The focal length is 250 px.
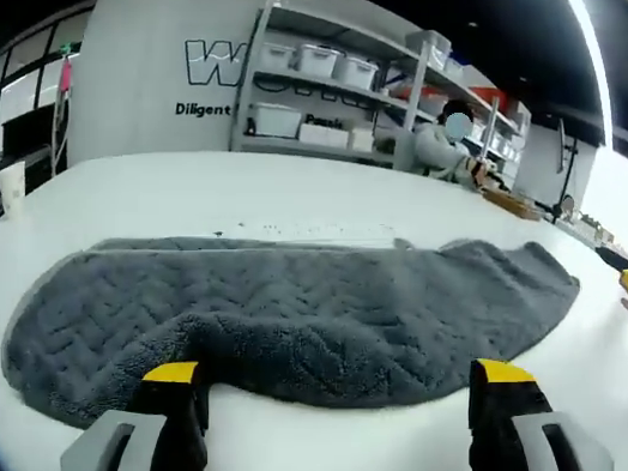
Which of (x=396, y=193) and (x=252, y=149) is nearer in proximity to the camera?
(x=396, y=193)

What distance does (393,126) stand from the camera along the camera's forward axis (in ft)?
9.176

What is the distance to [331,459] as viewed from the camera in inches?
3.16

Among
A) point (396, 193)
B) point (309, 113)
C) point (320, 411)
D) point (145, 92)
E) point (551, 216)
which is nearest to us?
point (320, 411)

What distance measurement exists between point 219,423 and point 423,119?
3082 mm

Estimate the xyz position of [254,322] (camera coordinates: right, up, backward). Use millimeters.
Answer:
(-29, -42, -116)

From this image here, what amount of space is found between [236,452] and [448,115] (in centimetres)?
185.5

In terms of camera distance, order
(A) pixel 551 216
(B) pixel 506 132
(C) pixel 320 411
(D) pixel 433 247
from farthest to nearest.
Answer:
(B) pixel 506 132 > (A) pixel 551 216 > (D) pixel 433 247 > (C) pixel 320 411

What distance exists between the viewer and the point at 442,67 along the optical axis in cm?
206.5

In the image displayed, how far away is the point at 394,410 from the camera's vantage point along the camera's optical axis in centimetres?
10.7

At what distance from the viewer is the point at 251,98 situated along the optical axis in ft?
6.935

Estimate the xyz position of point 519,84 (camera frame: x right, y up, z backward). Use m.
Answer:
(3.298, 2.635, -2.602)

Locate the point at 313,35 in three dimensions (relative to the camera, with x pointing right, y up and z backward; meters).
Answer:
(-0.059, 1.969, -1.927)

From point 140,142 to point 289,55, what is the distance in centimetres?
150.2

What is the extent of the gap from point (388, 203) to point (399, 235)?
0.544 ft

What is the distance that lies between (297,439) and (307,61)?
6.780ft

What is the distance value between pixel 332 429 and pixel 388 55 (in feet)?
9.410

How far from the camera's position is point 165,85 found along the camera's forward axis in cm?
171.2

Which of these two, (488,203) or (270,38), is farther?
(270,38)

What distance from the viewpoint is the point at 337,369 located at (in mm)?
114

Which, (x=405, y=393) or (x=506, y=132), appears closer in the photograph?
(x=405, y=393)

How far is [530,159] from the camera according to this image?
4.026 m

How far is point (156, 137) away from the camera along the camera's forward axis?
6.221 feet
